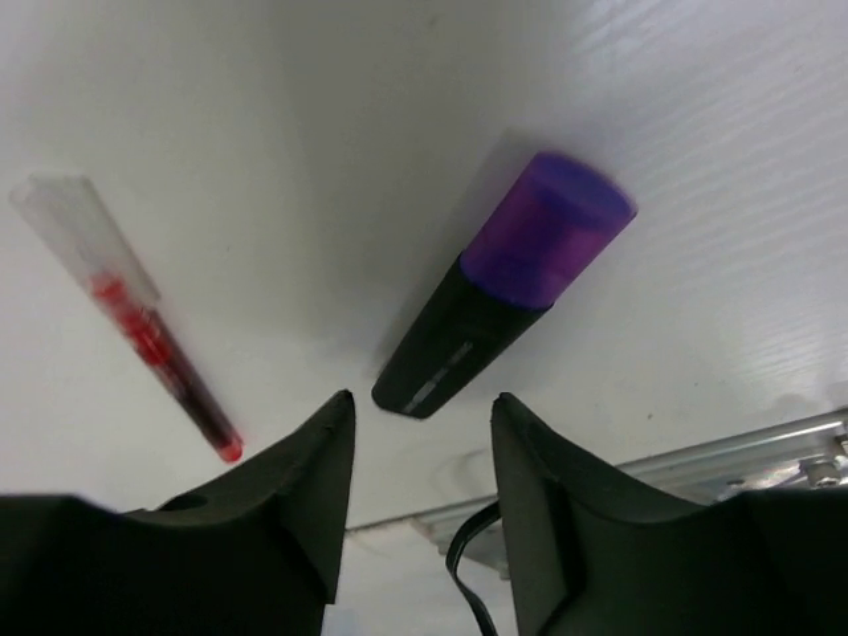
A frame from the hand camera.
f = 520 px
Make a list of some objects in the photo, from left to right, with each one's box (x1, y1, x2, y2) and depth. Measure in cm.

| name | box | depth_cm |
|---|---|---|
| red pen | [11, 175, 242, 462] | 12.9 |
| purple and black marker | [372, 152, 636, 419] | 10.6 |

